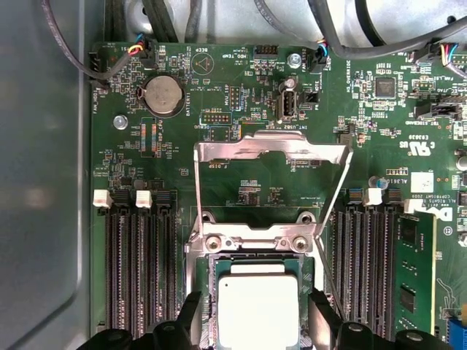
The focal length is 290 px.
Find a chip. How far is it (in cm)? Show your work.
Pixel: (384, 85)
Opposite edges: (375, 87), (395, 87)
Size in the image = 395 - 375 = 20 px
Physical size ≈ 1.1 cm
Distance from the camera = focal length · physical size / size in the image = 290 · 1.1 / 20 = 15.9 cm
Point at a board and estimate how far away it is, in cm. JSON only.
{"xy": [362, 107], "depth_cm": 16.0}
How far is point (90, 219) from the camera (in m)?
0.154
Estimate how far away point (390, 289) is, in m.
0.157
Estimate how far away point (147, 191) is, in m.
0.140
